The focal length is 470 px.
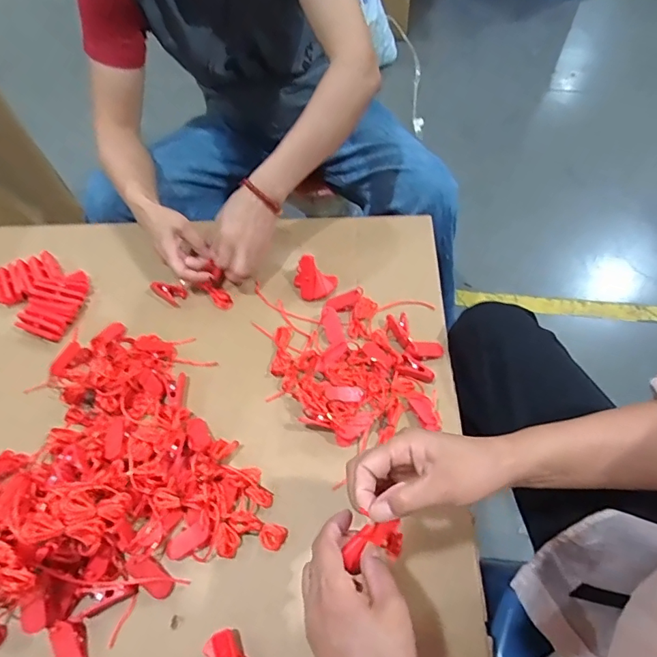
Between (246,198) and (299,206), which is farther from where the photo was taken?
(299,206)

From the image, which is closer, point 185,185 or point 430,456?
point 430,456

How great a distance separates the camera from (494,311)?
0.565 metres

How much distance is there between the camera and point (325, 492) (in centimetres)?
51.7

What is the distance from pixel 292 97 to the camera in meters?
0.818

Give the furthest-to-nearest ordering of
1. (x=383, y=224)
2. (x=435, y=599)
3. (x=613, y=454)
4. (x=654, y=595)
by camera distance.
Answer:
(x=383, y=224)
(x=435, y=599)
(x=613, y=454)
(x=654, y=595)

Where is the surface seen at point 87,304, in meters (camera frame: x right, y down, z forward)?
(-0.325, -0.032, 0.665)

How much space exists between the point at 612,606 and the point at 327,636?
0.266 metres

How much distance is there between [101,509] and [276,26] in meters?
0.650

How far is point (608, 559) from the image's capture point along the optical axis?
0.434 m

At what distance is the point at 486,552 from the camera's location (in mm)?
824

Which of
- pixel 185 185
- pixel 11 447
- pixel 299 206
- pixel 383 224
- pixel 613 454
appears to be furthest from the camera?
pixel 299 206

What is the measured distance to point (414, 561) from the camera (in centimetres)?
47.3

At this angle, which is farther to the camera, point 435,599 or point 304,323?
point 304,323

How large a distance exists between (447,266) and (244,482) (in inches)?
19.37

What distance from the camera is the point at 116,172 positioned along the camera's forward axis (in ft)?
2.287

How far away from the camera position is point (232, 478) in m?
0.502

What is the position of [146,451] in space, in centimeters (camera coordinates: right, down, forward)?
(-19.5, 13.4, 52.5)

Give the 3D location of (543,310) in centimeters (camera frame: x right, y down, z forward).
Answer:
(52.3, -4.4, 110.6)

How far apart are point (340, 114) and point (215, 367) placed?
1.211ft

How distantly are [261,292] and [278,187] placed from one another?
0.142 meters

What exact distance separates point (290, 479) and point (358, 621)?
22.8 centimetres

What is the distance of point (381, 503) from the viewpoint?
1.090ft
